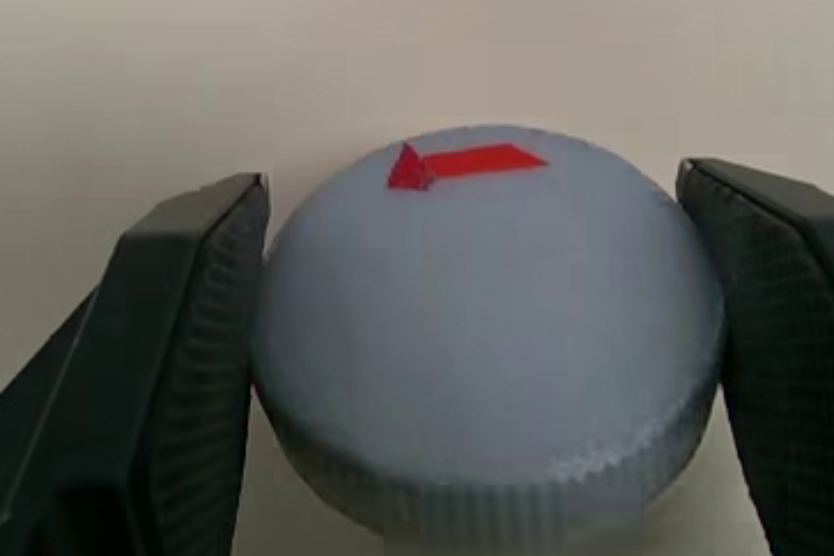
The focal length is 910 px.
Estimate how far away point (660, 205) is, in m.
0.09
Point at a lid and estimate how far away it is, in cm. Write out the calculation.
Position in the image: (485, 327)
Endpoints: (253, 338), (722, 338)
Apparent span = 722 − 253 = 469 px
Physical span ≈ 4.3 cm
Distance = focal length × physical span ÷ apparent span = 910 × 4.3 ÷ 469 = 8.3 cm
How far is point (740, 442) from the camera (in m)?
0.08
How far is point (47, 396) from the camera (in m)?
0.06
